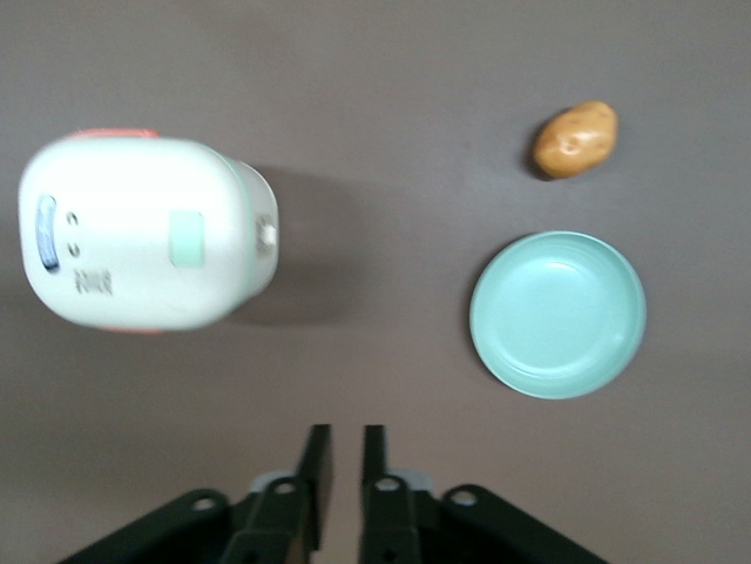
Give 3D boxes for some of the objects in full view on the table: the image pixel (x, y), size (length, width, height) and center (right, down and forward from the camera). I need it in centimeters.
- turquoise plate: [554, 314]; [19.9, 19.4, 2.1]; [21.2, 4.1, 53.4] cm

